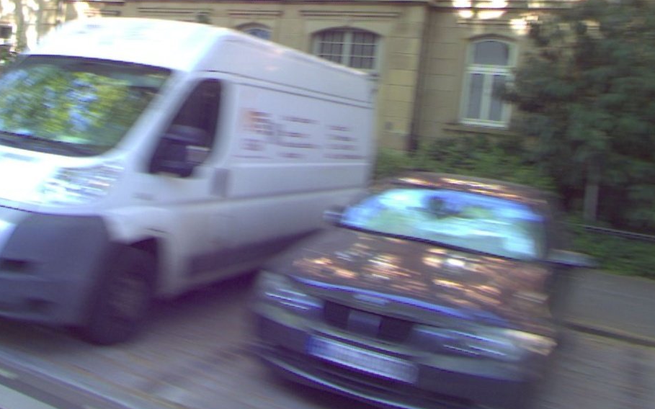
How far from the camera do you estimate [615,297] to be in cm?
1000

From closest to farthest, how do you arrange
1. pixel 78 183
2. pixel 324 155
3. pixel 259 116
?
pixel 78 183, pixel 259 116, pixel 324 155

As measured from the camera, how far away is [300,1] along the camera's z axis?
16882 millimetres

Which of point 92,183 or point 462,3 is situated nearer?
point 92,183

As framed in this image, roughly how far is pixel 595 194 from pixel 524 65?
318 centimetres

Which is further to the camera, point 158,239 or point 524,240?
point 524,240

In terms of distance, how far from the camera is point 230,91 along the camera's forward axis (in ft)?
19.0

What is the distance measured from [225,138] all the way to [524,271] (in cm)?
240

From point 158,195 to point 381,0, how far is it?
12.2 metres

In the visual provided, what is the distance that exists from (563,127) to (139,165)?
982 centimetres

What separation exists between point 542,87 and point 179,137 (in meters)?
9.10

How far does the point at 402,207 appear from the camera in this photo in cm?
586

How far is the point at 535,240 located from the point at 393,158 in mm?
7930

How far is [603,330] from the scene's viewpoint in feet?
26.2

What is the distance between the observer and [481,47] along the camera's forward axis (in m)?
16.9

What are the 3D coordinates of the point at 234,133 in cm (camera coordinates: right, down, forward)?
(-77, -57, 587)

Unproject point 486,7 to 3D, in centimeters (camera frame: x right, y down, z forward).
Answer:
(342, -416, 1603)

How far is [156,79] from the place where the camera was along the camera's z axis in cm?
535

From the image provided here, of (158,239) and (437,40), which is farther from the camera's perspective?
(437,40)

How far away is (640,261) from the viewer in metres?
11.9

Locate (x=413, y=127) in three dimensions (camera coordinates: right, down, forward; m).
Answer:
(1.87, -1.68, 16.51)

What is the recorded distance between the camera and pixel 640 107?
11385 millimetres

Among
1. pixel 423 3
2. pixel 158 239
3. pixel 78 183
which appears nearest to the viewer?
pixel 78 183
